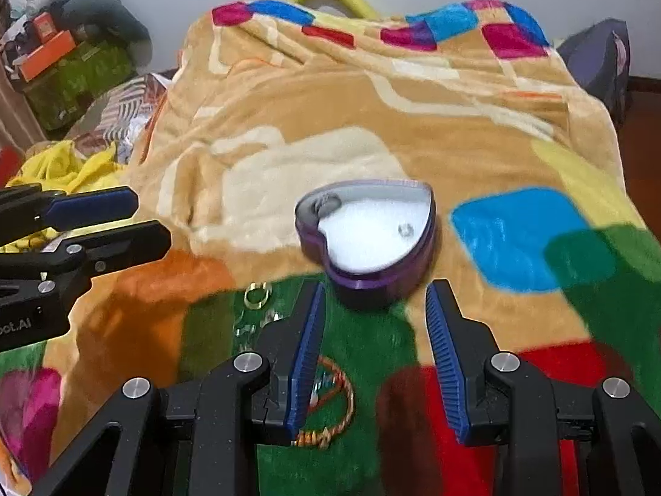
**Question:** Width of the heart box please.
a. 0.09 m
b. 0.05 m
**Answer:** a.

